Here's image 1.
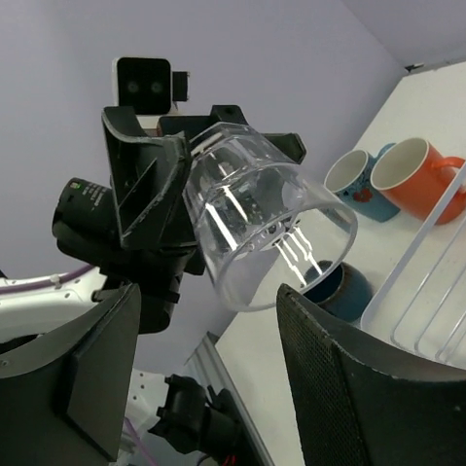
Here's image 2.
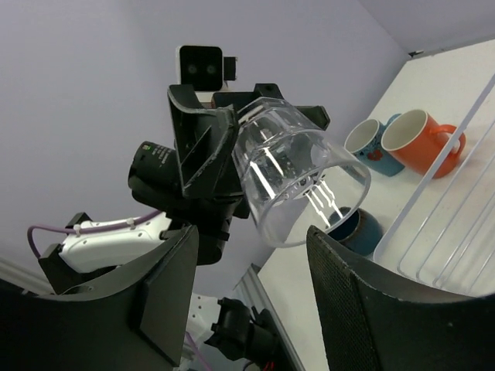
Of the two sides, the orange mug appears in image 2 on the right.
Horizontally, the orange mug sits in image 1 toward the right.
